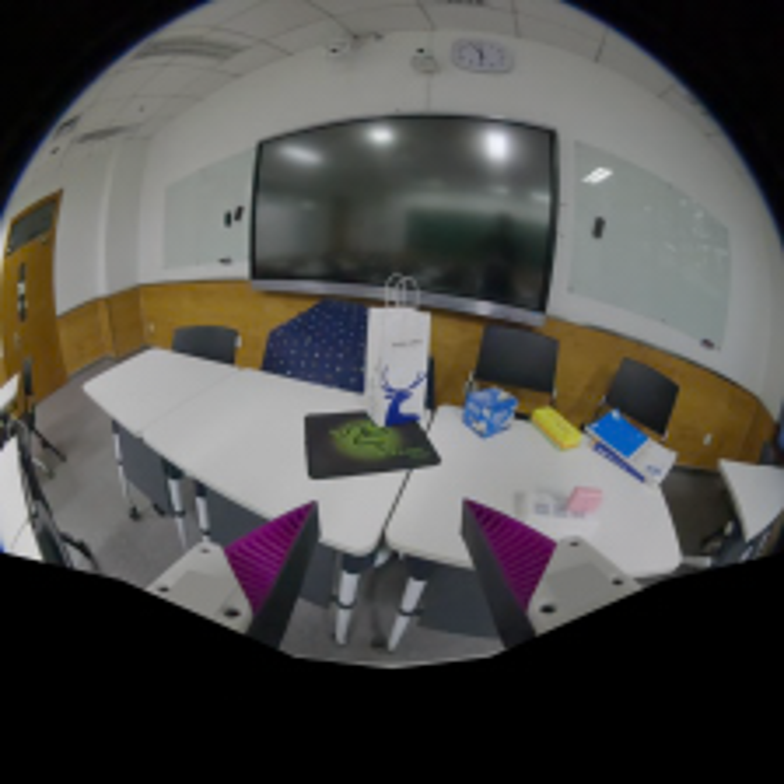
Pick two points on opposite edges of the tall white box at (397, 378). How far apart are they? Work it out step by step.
Physical size ≈ 29.0 cm
Opposite edges: (397, 306), (397, 421)
Size in pixels = 421 - 306 = 115 px
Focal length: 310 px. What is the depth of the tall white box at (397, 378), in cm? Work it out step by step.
Distance from the camera = focal length × physical size / size in pixels = 310 × 29.0 / 115 = 78.2 cm
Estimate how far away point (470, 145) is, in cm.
117.1
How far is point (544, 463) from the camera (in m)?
0.680
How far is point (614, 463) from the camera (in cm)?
67.0
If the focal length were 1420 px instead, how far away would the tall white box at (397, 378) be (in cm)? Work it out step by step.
Distance from the camera = focal length × physical size / size in pixels = 1420 × 29.0 / 115 = 358.1 cm
